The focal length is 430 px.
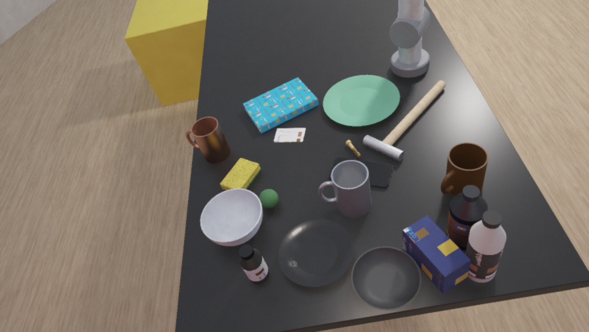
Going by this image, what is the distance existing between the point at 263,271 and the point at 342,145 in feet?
1.37

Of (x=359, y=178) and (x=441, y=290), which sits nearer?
(x=441, y=290)

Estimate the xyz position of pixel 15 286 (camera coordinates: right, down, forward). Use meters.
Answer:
(-1.213, 0.524, 1.862)

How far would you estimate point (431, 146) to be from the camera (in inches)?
43.17

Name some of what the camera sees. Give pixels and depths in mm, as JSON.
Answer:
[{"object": "plate", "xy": [361, 100], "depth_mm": 1257}, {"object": "card", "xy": [289, 135], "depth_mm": 1227}, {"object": "bowl", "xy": [232, 217], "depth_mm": 1071}, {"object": "mug", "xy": [465, 160], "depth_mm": 998}]

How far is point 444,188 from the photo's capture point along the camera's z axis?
0.94 meters

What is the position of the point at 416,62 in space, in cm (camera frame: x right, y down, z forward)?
(36.1, -30.7, 126.9)

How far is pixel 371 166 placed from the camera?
108.3 centimetres

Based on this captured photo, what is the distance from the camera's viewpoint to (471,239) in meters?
0.77

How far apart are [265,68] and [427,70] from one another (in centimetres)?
53.4

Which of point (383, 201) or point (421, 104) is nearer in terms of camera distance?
point (383, 201)

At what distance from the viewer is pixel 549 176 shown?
1683 mm

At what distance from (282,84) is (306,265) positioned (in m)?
0.63

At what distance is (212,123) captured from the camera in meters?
1.20

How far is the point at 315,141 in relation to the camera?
1.19 meters

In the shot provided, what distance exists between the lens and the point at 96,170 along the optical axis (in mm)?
2252

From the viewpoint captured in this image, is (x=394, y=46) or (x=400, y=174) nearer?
(x=400, y=174)

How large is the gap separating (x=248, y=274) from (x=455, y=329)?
83.7 cm
